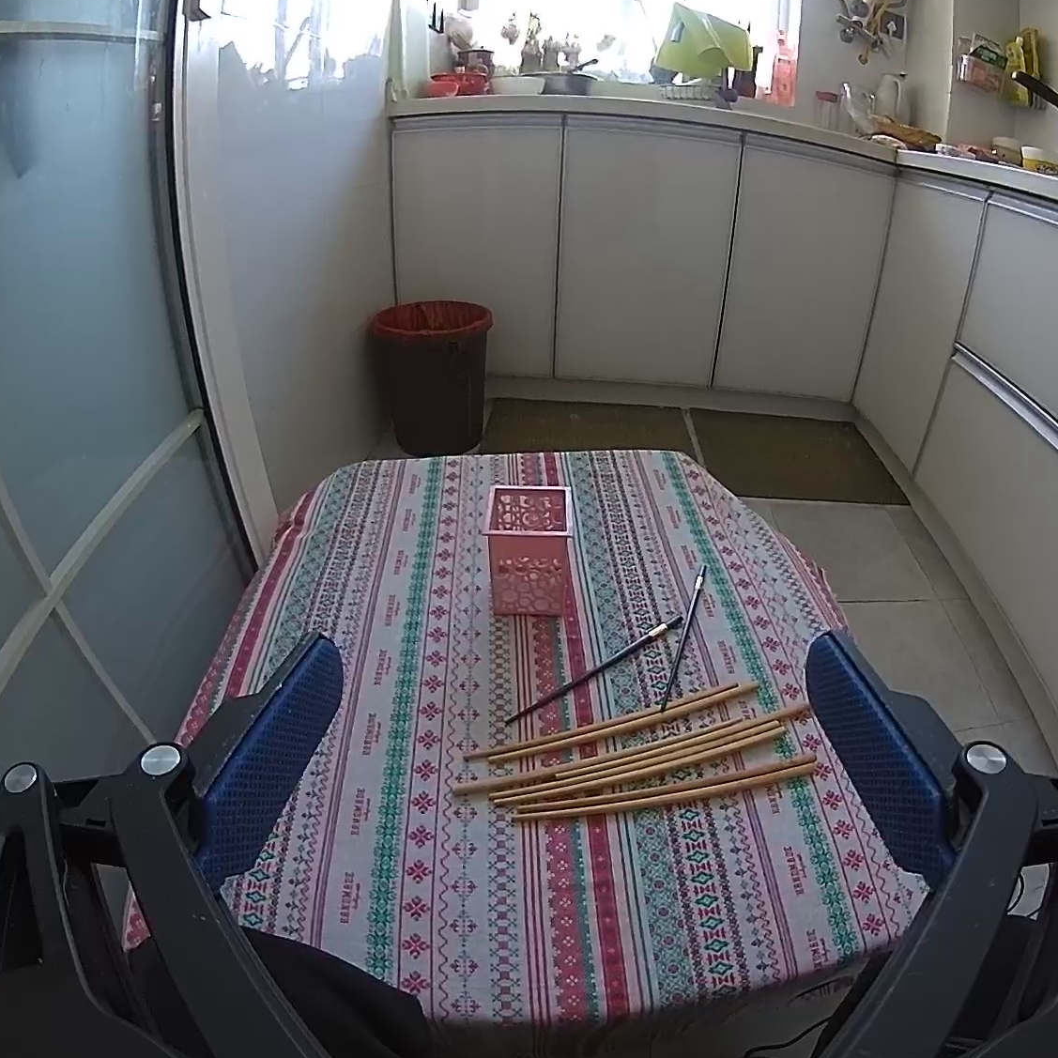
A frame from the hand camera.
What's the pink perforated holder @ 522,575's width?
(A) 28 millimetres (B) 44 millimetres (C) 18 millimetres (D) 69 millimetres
D
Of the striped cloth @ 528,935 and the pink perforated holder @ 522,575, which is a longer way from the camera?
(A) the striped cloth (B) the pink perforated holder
B
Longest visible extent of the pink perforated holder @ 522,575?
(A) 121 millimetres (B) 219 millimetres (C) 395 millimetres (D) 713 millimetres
A
